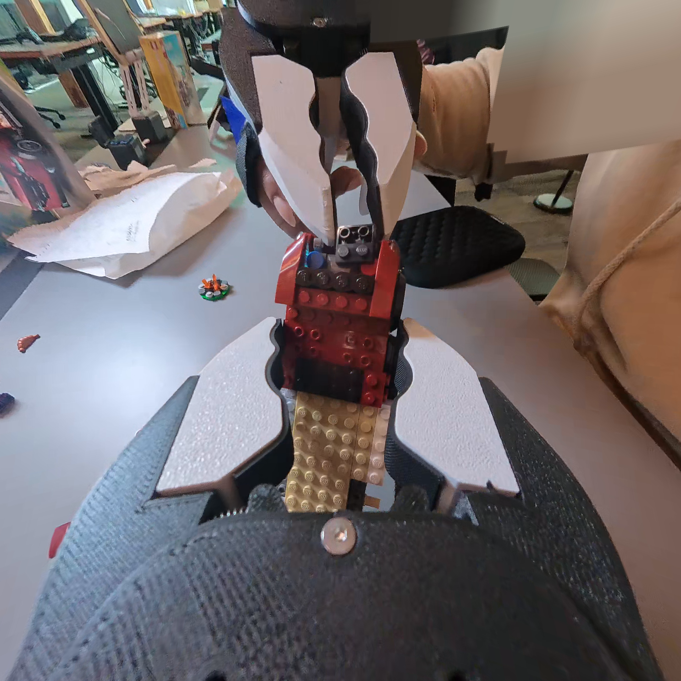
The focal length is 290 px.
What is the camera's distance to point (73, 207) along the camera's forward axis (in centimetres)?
43.4

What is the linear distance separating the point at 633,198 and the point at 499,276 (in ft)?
0.423

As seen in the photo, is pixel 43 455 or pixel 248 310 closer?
pixel 43 455

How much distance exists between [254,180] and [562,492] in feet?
0.582

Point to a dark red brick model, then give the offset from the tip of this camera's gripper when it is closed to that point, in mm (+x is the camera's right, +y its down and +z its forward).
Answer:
(337, 331), offset (-1, 5, -20)

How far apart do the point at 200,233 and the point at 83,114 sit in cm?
509.9

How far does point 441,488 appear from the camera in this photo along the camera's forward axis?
0.064 meters

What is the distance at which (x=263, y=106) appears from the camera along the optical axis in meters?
0.124

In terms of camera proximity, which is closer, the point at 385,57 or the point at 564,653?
the point at 564,653

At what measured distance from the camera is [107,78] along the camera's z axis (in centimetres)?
355.4

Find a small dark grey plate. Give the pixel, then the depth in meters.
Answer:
[356, 239], 0.120 meters

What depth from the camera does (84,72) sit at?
2.569 m

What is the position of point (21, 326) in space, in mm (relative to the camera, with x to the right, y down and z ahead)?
(-329, -15, 295)

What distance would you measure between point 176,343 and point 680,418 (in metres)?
0.403

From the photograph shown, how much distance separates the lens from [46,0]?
373.6 centimetres

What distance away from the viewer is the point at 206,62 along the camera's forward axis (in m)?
0.702

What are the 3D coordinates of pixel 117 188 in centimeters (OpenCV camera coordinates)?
(-39.7, -27.1, 50.8)

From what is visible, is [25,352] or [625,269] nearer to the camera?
[625,269]

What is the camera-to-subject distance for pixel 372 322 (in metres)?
0.120

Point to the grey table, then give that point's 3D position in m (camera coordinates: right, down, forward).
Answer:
(110, 368), at (-0.209, 0.026, 0.259)
